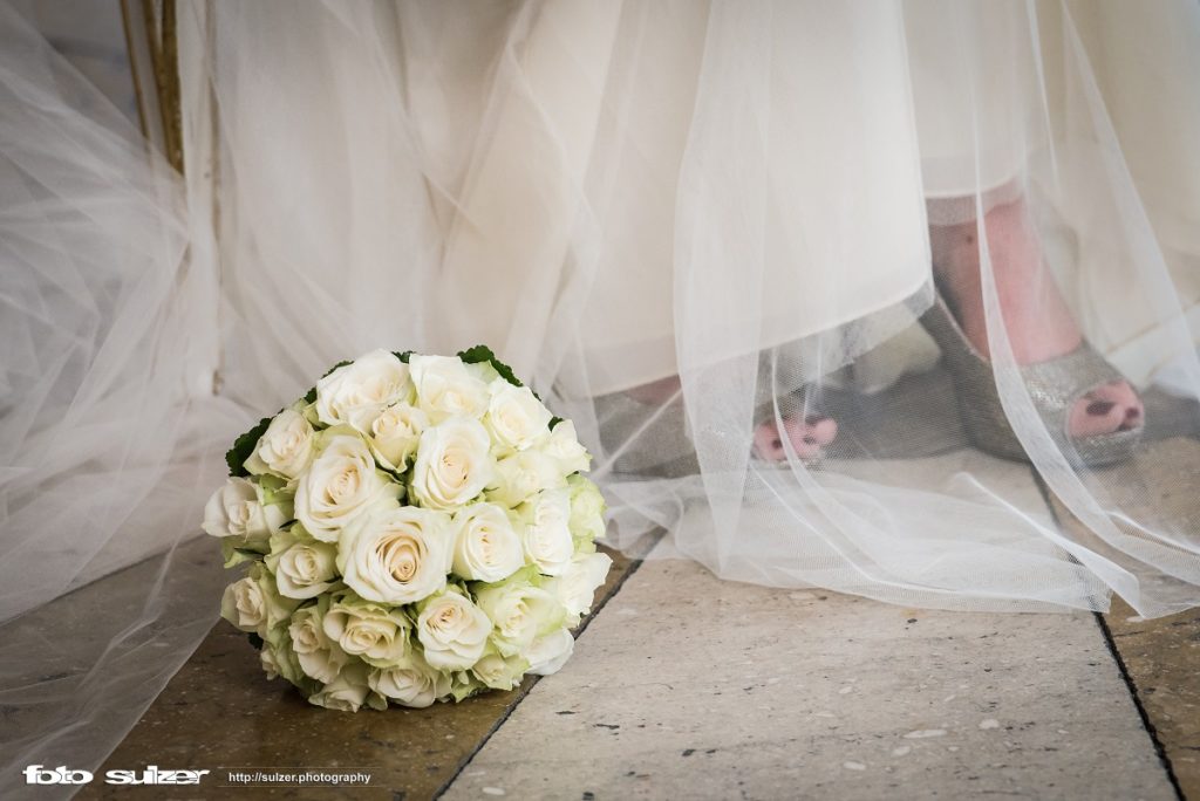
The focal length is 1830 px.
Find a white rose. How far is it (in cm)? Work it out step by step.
Location: (396, 554)
Opposite edges: (338, 566), (452, 542)
Size in pixels = √((452 − 338)² + (566 − 542)²) = 116 px
Physical size ≈ 6.7 cm
Depth = focal length × physical size ÷ size in pixels = 1830 × 6.7 ÷ 116 = 105.7 cm
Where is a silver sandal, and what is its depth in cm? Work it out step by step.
Location: (1043, 392)
Opposite edges: (920, 320), (1137, 445)
Size in pixels = √((1137 − 920)² + (445 − 320)²) = 250 px
Physical size ≈ 17.0 cm
Depth = focal length × physical size ÷ size in pixels = 1830 × 17.0 ÷ 250 = 124.4 cm
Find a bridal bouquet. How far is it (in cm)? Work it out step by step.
Location: (409, 534)
Opposite edges: (226, 566), (600, 501)
Size in pixels = √((600 − 226)² + (566 − 501)²) = 380 px
Physical size ≈ 22.5 cm
Depth = focal length × physical size ÷ size in pixels = 1830 × 22.5 ÷ 380 = 108.4 cm
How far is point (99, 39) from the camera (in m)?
1.558
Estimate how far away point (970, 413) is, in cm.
125.0
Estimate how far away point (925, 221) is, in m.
1.244
